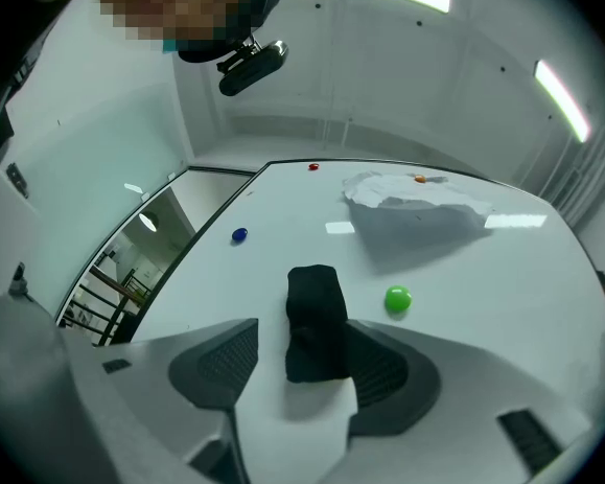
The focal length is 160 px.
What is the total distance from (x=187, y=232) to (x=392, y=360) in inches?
67.97

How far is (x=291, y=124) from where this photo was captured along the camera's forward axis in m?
1.011

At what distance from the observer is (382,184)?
31.4 cm

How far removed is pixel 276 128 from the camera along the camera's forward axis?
104.5cm

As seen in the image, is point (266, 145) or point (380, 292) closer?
point (380, 292)

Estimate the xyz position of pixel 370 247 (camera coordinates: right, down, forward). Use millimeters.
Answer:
(99, 8, 220)

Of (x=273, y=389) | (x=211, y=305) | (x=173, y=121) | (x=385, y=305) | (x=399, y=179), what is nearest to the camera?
(x=273, y=389)

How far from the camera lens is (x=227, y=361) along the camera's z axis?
0.059 m

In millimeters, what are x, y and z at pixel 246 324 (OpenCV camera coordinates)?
(-35, 51, 87)

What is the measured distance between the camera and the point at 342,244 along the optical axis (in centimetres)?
23.1

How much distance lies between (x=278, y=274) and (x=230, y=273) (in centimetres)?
7.5

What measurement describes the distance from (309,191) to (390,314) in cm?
28.5

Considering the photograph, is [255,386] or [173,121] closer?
[255,386]

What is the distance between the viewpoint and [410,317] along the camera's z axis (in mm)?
147

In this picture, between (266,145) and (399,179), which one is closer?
(399,179)

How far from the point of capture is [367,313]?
159 mm

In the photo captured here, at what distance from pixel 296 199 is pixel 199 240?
0.721 ft

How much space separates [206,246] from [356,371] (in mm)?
297

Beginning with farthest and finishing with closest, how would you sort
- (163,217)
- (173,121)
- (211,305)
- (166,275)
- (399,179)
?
(163,217) > (173,121) > (399,179) > (166,275) > (211,305)

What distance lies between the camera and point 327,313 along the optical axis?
0.446 ft

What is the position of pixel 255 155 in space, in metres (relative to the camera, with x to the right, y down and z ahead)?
(-0.372, -0.691, 1.138)

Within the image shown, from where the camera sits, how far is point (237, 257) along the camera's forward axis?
239mm

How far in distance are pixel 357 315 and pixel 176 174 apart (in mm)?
1680
